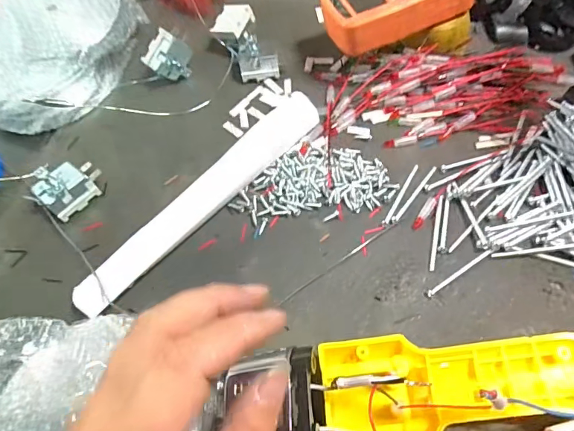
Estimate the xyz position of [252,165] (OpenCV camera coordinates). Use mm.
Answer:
(-26, -40, 341)

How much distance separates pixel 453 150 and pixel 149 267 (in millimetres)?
249

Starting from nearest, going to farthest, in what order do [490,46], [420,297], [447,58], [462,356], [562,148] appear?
1. [462,356]
2. [420,297]
3. [562,148]
4. [447,58]
5. [490,46]

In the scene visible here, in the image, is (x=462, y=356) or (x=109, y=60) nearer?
(x=462, y=356)

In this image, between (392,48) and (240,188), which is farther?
(392,48)

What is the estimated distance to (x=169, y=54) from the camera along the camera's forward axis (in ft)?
1.298

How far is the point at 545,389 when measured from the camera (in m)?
0.211

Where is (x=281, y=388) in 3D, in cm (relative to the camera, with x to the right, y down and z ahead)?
(-0.2, 7.3, 17.9)

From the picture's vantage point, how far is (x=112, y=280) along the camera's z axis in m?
0.287

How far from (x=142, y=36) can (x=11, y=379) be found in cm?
34.2

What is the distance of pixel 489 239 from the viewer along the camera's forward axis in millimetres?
282

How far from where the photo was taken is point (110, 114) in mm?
388

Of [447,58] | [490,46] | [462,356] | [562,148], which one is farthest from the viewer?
[490,46]

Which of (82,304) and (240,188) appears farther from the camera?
(240,188)

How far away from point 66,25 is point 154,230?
218 millimetres

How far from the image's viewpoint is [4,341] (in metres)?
0.236

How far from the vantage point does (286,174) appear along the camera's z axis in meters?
0.336

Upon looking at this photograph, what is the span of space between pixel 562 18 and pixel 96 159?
0.449m

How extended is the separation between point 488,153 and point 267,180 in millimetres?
178

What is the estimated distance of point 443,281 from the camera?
27.9 centimetres

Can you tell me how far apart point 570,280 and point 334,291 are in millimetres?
155

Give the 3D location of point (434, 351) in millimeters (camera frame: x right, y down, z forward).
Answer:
(83, 76, 230)

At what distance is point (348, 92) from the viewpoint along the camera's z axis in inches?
14.71
